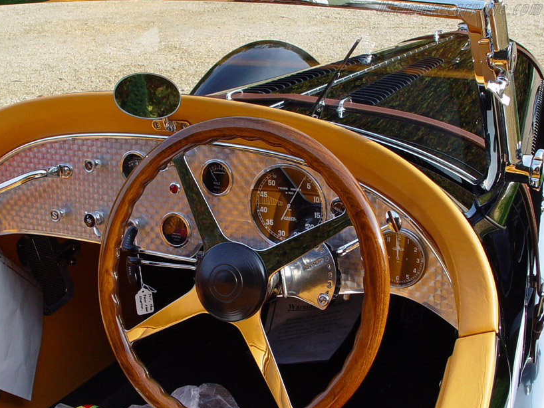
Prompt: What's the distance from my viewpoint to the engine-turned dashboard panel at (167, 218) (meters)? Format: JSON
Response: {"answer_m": 1.52}

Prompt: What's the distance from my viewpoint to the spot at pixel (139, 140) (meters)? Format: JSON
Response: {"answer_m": 1.53}

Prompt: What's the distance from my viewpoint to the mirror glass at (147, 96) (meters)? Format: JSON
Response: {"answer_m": 1.38}

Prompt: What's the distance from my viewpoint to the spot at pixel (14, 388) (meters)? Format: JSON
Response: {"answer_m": 1.74}

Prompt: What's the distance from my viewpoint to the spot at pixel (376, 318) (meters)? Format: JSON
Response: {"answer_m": 1.22}

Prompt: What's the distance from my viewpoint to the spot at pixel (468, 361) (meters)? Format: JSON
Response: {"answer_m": 1.24}

